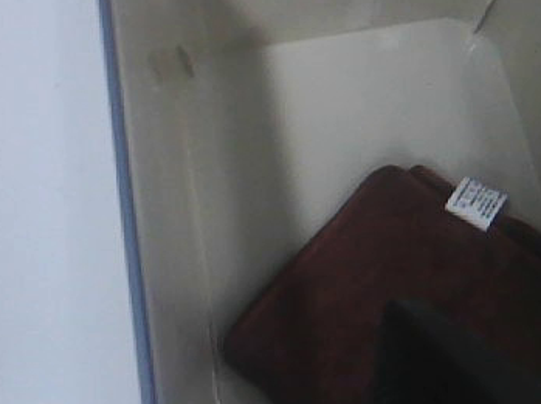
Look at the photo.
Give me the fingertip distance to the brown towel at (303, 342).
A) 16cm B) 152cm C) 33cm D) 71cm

C

